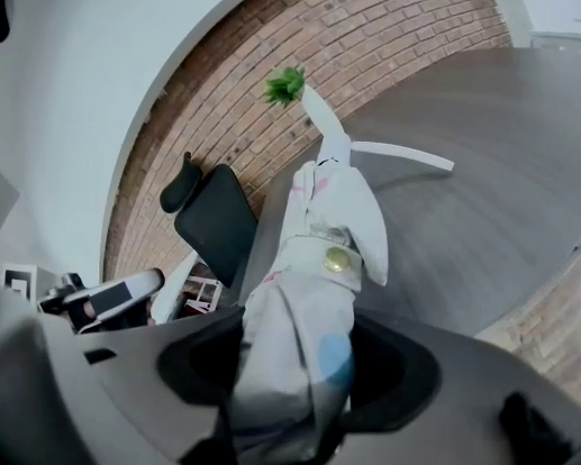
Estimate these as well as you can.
please estimate depth for pixel 429,174
(in cm) Just the number.
19.3
Check whether the distance from the camera to pixel 272,208 is below 40 cm. (Y/N)
N
If I'm looking through this camera, how far away is pixel 261,256 in cm? Just the number.
38.7
For my depth test, please say which of pixel 190,219 and pixel 397,295 is the farther object.
pixel 190,219
Can you tell if pixel 202,271 is closer to the camera than pixel 180,84? (Y/N)
N
